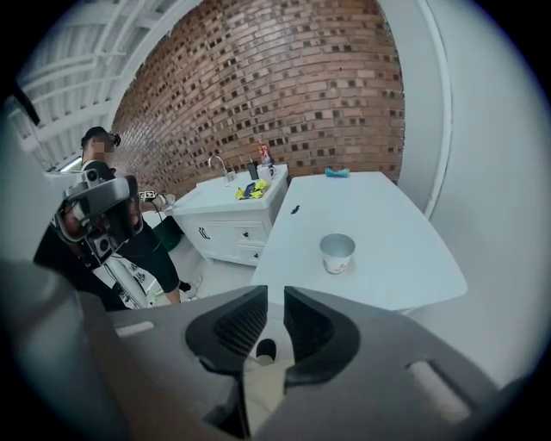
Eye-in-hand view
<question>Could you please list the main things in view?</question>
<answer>Gripper, cup, white table, sink cabinet, faucet, yellow item, blue item, brick wall, person</answer>
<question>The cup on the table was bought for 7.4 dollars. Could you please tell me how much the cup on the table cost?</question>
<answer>7.4 dollars</answer>
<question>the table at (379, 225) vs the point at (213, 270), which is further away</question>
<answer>the point at (213, 270)</answer>
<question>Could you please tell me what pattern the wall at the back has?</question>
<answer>It has a brick pattern, with scattered darker bricks among the reddish-brown ones.</answer>
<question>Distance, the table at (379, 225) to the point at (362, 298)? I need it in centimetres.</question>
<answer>27.0 cm</answer>
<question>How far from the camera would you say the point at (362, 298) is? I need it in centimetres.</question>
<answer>23.3 cm</answer>
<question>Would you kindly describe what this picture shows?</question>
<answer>A wide-angle view past a black two-fingered gripper shows a white table with a cup on it, a white sink cabinet against a brick wall, and a person in a cap on the left.</answer>
